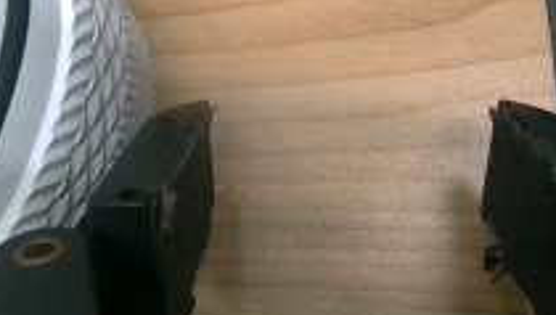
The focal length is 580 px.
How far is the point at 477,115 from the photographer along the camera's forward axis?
118mm

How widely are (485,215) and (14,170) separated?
79mm

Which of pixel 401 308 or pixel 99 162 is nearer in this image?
pixel 99 162

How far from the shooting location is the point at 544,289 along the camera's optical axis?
0.075 m

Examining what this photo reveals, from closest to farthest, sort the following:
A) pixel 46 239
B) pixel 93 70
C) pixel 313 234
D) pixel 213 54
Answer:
1. pixel 46 239
2. pixel 93 70
3. pixel 313 234
4. pixel 213 54

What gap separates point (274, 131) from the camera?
11.9 cm

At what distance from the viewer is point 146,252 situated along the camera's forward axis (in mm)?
66

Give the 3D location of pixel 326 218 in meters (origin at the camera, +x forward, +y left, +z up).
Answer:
(0.110, -0.009, -0.011)

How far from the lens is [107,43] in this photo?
0.089m

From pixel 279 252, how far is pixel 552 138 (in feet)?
0.169

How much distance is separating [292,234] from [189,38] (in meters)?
0.053

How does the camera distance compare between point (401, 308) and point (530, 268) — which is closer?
point (530, 268)

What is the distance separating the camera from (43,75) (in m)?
0.080

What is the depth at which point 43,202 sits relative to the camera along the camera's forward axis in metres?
0.080

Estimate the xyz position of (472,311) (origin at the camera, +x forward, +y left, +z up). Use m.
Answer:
(0.101, -0.034, -0.027)

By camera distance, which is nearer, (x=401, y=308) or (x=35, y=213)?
(x=35, y=213)

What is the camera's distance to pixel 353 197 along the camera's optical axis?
0.111m

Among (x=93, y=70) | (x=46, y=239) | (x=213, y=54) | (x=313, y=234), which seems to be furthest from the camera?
(x=213, y=54)

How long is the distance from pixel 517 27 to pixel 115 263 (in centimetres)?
10.3

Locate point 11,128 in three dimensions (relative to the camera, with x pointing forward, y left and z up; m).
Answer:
(0.077, 0.035, 0.004)

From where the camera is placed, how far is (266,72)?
12.6 centimetres

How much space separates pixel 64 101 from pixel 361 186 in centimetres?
5.7
